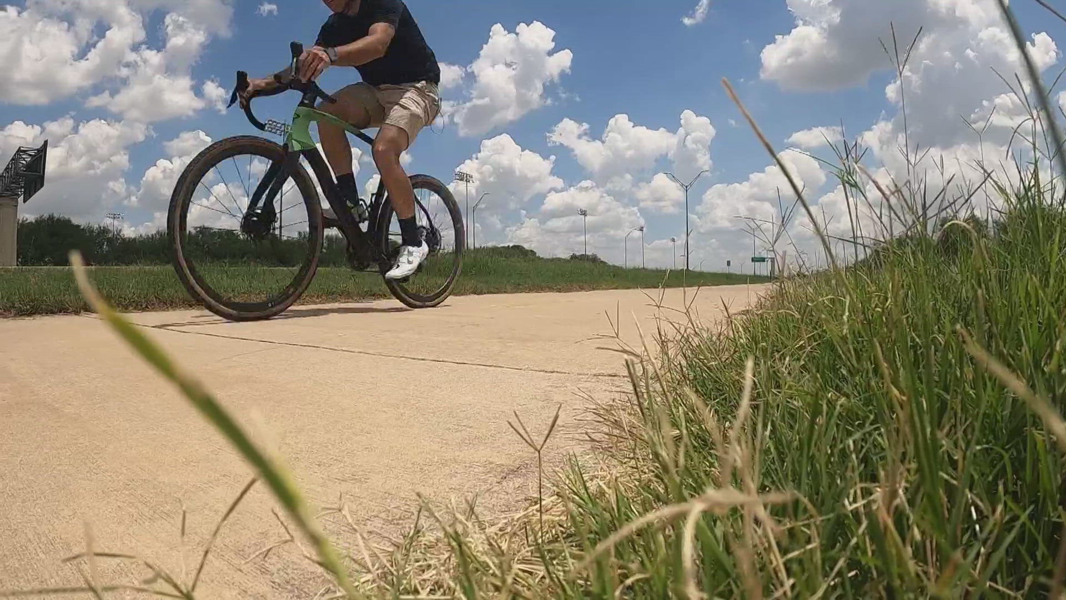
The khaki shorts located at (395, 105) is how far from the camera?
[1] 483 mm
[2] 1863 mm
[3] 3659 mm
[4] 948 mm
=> [3]
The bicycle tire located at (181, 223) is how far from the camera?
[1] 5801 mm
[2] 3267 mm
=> [2]
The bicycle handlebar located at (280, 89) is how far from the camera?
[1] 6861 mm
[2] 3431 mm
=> [2]
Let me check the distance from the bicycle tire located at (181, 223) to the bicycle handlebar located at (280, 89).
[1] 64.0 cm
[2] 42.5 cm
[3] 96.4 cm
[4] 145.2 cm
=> [1]
